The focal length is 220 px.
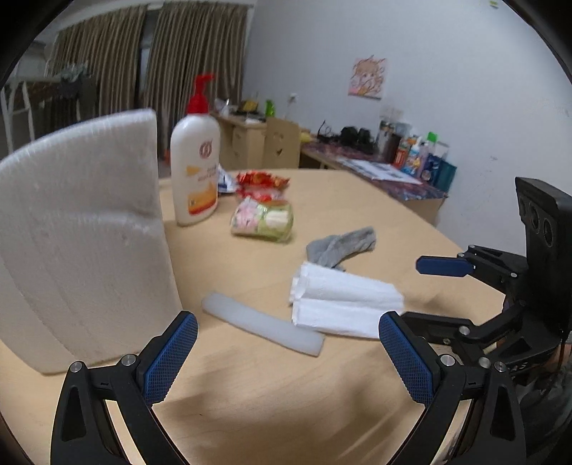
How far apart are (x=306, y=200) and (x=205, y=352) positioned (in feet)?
1.062

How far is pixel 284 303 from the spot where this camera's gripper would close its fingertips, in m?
0.076

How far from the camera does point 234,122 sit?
158.8 centimetres

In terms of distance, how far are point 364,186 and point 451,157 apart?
689 mm

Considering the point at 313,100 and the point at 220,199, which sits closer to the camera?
the point at 220,199

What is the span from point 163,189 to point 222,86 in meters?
3.324

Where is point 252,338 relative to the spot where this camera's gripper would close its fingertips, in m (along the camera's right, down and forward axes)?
(-0.029, 0.039, 0.039)

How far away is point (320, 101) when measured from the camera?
1.459 meters

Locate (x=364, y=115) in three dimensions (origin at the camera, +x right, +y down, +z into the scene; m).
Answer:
(0.493, -0.850, 1.157)

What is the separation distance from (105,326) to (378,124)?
1443 millimetres

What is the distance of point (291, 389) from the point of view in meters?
0.138

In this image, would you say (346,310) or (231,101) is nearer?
(346,310)

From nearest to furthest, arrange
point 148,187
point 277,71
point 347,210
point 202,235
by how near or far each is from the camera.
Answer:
1. point 148,187
2. point 202,235
3. point 347,210
4. point 277,71

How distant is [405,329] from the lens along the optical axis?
0.269 ft

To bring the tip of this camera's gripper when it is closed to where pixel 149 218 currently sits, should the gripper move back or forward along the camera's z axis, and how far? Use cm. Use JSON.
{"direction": "back", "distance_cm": 3.8}

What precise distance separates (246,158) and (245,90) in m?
1.988

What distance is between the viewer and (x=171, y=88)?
2.180 metres

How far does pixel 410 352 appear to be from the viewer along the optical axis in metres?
0.069

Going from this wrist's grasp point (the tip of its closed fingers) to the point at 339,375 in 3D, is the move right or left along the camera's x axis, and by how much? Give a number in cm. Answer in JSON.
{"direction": "right", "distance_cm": 4.1}

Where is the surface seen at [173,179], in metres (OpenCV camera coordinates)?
(-0.140, -0.085, 0.236)

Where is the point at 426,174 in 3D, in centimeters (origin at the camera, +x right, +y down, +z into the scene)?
(66.3, -35.4, 85.9)

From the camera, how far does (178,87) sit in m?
2.245

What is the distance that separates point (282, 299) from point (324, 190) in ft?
1.069

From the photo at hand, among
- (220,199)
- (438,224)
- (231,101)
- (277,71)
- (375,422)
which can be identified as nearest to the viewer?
(375,422)

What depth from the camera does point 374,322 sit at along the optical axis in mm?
186

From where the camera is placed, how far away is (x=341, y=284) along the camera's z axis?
191 mm

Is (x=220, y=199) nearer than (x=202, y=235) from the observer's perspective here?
No
